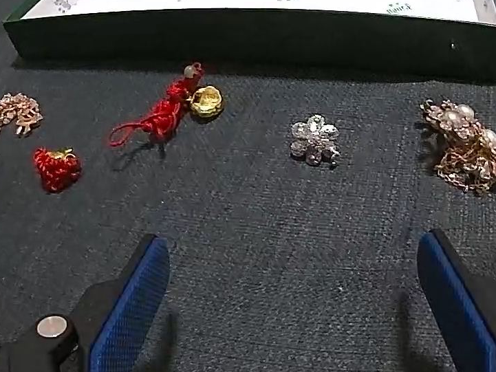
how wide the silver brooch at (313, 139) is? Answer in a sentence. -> It's about 0.018 m across.
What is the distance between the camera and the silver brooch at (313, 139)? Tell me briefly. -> Estimated at 0.176 m.
